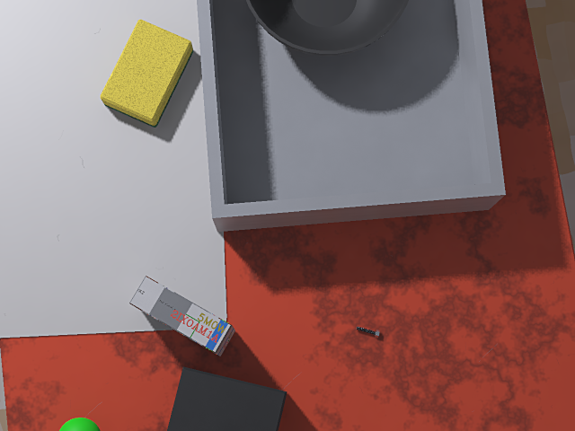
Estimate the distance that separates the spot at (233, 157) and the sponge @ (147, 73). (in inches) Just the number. 4.5
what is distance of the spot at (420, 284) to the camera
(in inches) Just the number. 38.0
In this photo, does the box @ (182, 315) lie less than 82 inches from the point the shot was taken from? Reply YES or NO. YES
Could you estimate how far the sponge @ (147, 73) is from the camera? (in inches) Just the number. 38.3
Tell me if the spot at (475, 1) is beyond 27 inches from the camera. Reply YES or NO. YES
